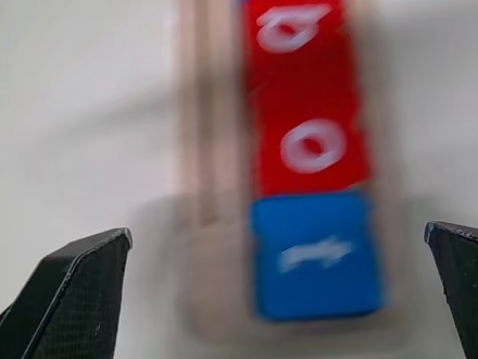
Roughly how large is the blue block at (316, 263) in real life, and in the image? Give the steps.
Actual size ~ 3.1 cm
Endpoints: (311, 196), (321, 317)
Apparent size = sqrt((321 - 311)**2 + (317 - 196)**2) = 121 px
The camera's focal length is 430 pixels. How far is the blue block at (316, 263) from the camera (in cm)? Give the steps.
Depth = focal length * actual size / apparent size = 430 * 3.1 / 121 = 11.0 cm
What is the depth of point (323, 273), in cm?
10.6
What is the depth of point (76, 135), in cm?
14.2
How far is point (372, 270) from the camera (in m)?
0.106
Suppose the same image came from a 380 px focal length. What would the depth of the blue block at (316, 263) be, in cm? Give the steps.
Depth = focal length * actual size / apparent size = 380 * 3.1 / 121 = 9.7 cm
